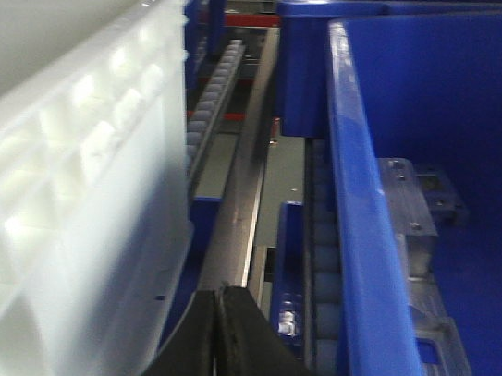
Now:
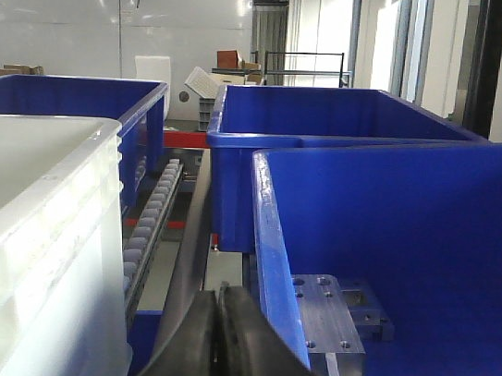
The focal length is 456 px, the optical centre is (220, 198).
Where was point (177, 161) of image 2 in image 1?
[238, 41]
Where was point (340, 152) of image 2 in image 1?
[433, 20]
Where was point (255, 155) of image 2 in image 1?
[332, 24]
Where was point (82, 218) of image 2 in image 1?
[145, 81]
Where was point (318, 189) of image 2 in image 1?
[401, 65]
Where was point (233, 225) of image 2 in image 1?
[299, 108]
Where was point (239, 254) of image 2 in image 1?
[302, 140]
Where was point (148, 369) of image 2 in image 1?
on the gripper
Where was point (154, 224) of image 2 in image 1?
[214, 108]
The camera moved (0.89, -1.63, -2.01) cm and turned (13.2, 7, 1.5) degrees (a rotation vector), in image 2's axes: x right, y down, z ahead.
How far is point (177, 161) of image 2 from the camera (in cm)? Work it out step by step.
In image 1: (238, 41)
Lens distortion: small
With the camera's turn undone = (238, 41) rotated by (-13.2, -7, -1.5) degrees = (180, 152)
Parallax in y = 152 - 161 = -9 px, too small to triangulate
Depth ≈ 102.3 cm
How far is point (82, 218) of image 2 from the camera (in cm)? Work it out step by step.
In image 1: (145, 81)
Lens distortion: small
With the camera's turn undone = (145, 81) rotated by (-13.2, -7, -1.5) degrees = (88, 190)
Parallax in y = 190 - 218 = -28 px
Pixels from centre = 190 - 198 = -8 px
Depth = (focal length · move down - pixels from centre · move ahead) / parallax = (456 · (-1.63) - (-8) · (-2.01)) / (-28) = (-743.28 - 16.08) / (-28) = -759.36 / (-28) = 27.1 cm
